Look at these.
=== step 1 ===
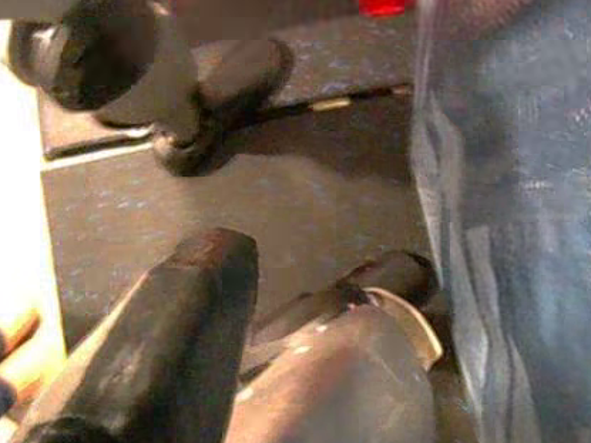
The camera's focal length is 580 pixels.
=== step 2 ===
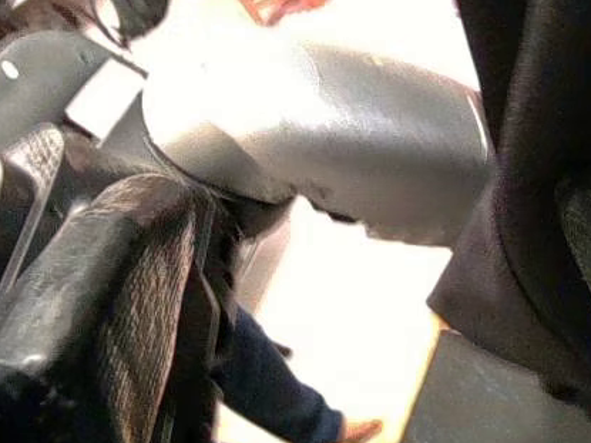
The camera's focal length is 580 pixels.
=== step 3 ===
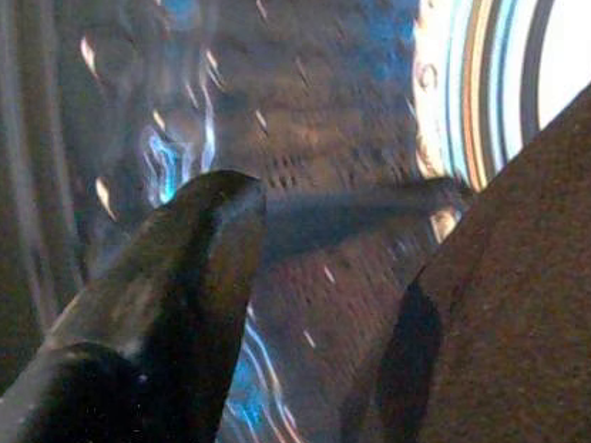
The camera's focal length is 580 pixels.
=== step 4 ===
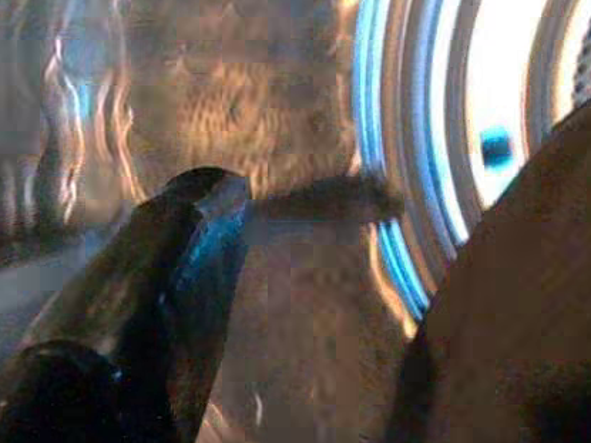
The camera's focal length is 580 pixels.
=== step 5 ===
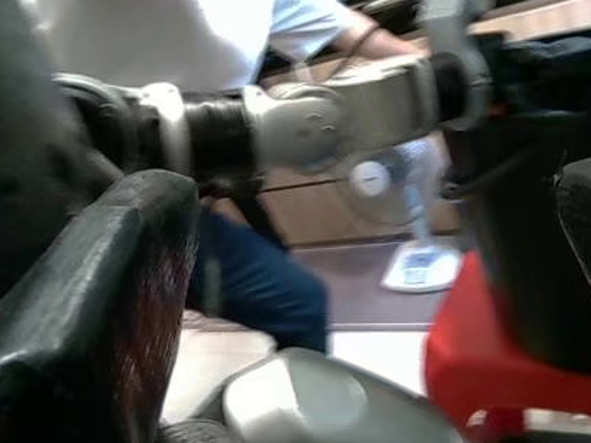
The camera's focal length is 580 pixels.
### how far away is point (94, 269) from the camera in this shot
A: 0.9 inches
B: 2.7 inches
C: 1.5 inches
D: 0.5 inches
B

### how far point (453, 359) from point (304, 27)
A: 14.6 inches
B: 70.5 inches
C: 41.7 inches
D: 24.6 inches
D

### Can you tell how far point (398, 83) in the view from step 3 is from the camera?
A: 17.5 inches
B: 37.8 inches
A

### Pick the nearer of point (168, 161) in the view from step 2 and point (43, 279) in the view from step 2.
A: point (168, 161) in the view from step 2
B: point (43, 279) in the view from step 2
B

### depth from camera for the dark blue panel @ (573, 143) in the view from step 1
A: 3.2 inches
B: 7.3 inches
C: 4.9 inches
B

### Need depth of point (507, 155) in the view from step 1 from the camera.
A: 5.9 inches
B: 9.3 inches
B

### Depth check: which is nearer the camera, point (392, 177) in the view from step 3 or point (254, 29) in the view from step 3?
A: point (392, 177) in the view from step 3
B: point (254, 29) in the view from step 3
B

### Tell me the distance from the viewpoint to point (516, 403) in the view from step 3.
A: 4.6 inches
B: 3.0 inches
B

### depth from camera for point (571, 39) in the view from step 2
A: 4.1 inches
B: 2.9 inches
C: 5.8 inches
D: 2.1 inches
B

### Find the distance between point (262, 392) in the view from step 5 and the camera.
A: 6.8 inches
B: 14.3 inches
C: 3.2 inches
B

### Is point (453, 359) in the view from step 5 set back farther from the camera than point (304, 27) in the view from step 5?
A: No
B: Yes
A

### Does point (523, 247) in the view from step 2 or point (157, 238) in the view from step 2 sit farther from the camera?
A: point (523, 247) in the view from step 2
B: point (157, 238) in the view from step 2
A

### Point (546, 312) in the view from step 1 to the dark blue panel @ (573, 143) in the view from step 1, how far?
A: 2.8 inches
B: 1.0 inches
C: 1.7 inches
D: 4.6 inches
A

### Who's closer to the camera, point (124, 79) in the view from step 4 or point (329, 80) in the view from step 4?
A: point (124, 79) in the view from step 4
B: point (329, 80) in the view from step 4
A

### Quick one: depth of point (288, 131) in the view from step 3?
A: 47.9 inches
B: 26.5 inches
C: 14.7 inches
C

